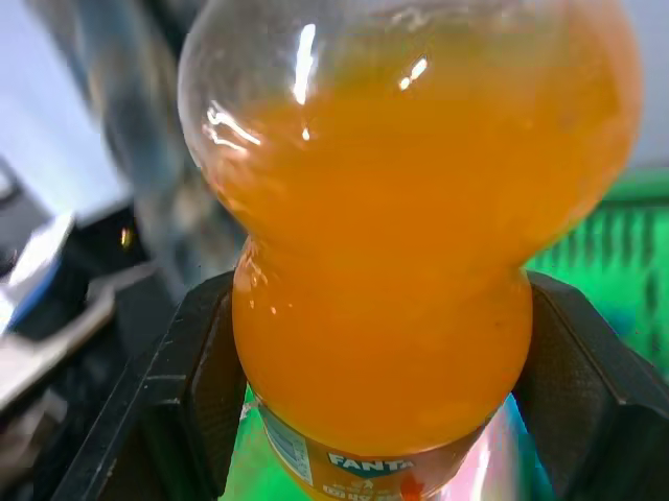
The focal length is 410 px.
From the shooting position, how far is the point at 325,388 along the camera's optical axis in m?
0.07

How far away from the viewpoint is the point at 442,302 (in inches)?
2.51

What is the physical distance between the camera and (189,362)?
2.51 inches

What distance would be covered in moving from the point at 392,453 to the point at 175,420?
0.04 m

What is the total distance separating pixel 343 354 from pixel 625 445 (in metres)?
0.04

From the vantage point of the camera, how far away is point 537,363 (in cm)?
7.7

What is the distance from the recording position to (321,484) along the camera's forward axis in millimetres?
82

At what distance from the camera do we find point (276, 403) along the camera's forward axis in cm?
7.2

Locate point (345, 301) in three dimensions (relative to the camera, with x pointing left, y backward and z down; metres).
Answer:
(-0.002, -0.064, 0.008)

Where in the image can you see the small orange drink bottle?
[408,209]

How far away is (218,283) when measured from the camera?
3.17 inches

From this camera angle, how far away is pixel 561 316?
71 millimetres

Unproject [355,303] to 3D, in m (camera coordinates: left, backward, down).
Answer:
(-0.003, -0.063, 0.008)

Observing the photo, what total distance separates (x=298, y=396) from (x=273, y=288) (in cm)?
1.9
